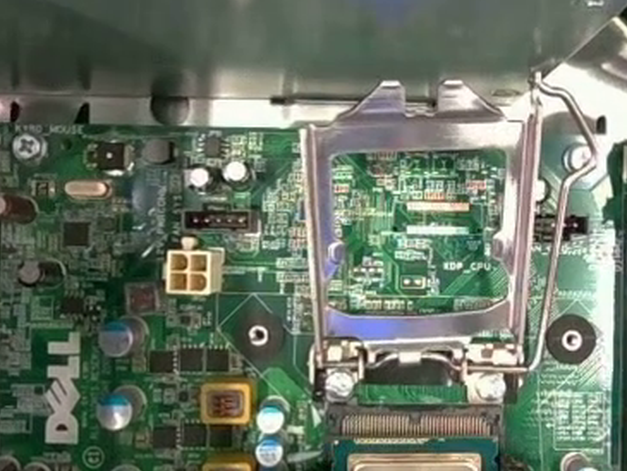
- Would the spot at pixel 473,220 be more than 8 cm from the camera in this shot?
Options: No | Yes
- Yes
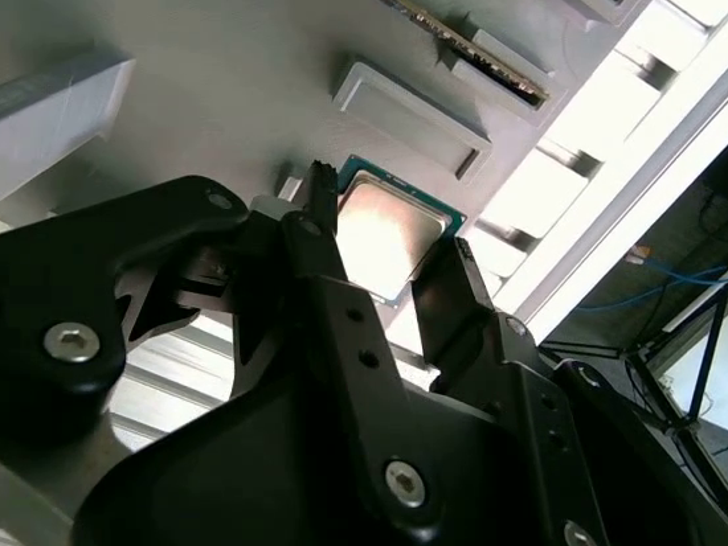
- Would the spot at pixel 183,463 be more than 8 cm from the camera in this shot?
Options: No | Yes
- No
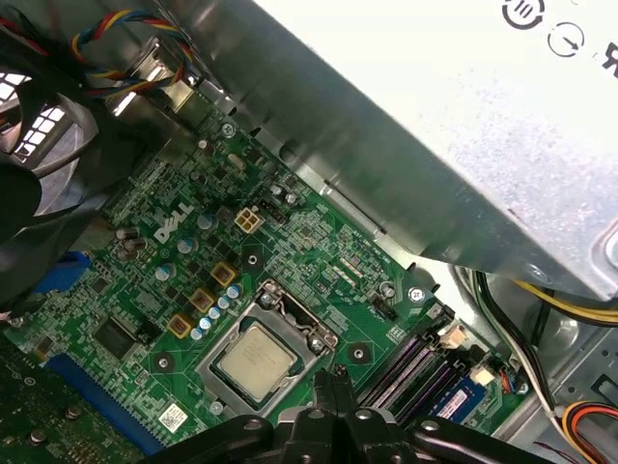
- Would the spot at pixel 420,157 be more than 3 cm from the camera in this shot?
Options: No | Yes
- Yes
